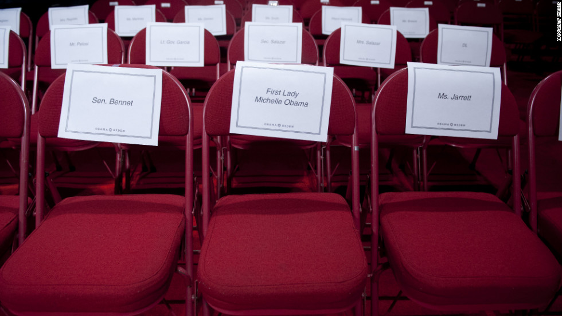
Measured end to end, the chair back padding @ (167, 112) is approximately 0.43 m.
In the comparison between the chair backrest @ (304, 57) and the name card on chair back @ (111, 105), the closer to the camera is the name card on chair back.
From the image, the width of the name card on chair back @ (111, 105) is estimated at 0.28 m.
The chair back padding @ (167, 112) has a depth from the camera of 1.35 m.
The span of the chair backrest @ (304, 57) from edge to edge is 0.43 m.
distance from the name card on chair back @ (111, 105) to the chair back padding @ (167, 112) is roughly 0.16 m
